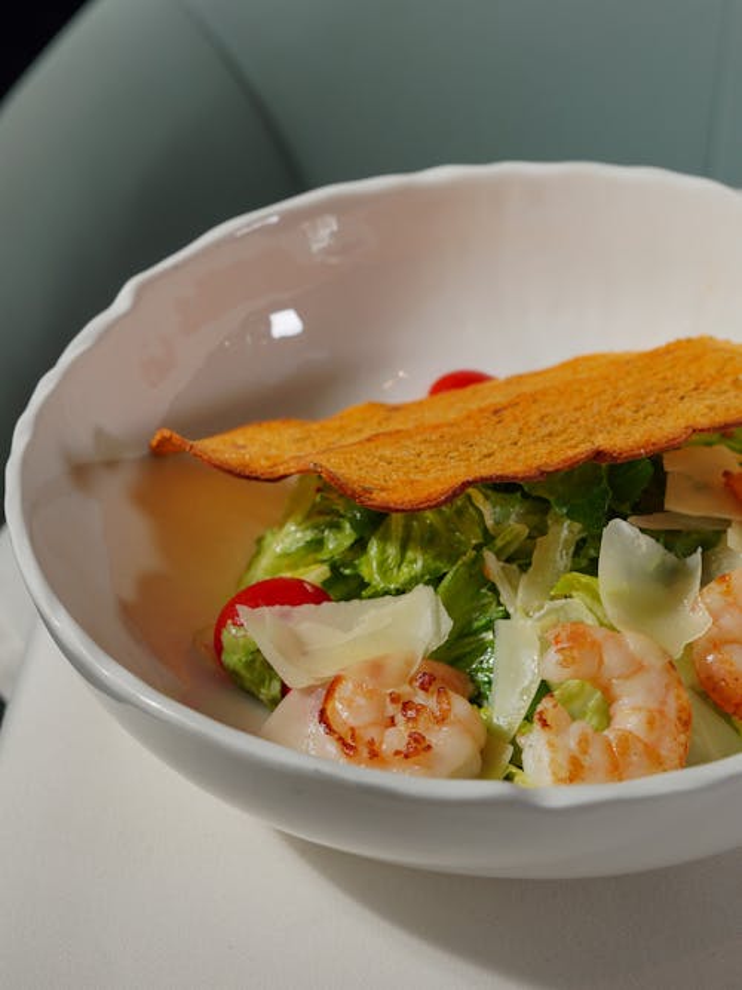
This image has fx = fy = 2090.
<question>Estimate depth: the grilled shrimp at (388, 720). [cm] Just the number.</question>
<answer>42.7</answer>
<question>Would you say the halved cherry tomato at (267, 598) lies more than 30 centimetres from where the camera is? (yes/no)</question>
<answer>yes</answer>
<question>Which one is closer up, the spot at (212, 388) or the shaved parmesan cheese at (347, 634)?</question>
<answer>shaved parmesan cheese at (347, 634)</answer>
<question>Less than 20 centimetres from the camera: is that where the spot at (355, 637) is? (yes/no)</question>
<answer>no</answer>
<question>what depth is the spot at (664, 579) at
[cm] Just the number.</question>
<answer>46.4</answer>
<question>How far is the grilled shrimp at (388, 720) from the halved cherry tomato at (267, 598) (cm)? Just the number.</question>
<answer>7.4</answer>
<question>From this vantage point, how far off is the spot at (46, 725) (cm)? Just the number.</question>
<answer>49.0</answer>
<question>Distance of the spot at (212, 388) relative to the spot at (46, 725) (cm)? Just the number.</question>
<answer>11.8</answer>
